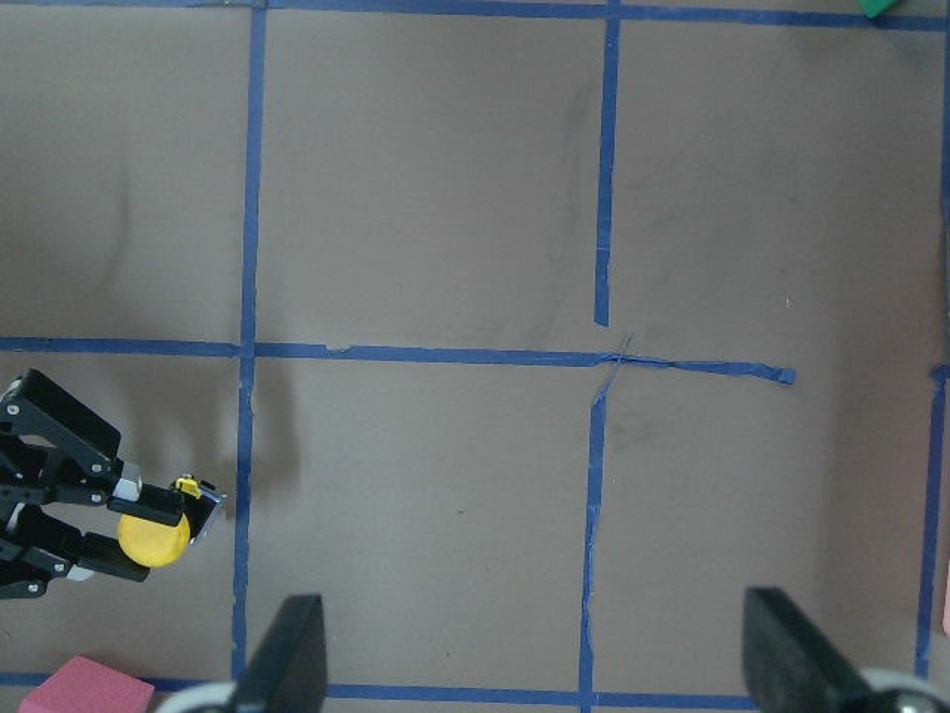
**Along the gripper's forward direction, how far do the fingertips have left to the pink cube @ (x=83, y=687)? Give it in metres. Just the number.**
0.273

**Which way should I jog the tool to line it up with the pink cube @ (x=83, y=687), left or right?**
left

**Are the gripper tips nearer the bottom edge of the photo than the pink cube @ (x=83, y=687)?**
no

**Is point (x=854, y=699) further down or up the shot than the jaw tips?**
down

